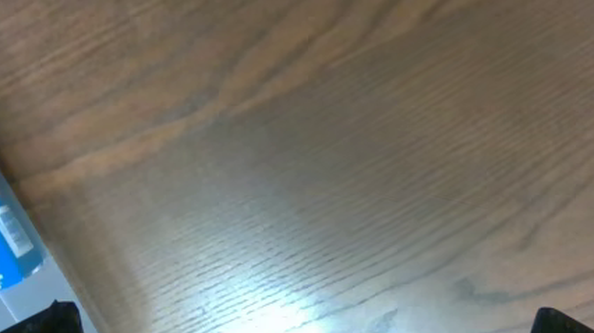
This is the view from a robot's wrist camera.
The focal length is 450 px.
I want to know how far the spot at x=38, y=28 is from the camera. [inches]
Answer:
11.7in
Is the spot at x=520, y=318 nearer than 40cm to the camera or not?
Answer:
yes
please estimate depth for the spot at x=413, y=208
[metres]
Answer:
0.323m
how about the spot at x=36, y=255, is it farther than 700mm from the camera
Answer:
no
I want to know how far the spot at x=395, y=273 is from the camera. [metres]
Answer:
0.332m
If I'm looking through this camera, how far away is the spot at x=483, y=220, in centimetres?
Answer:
32.6cm
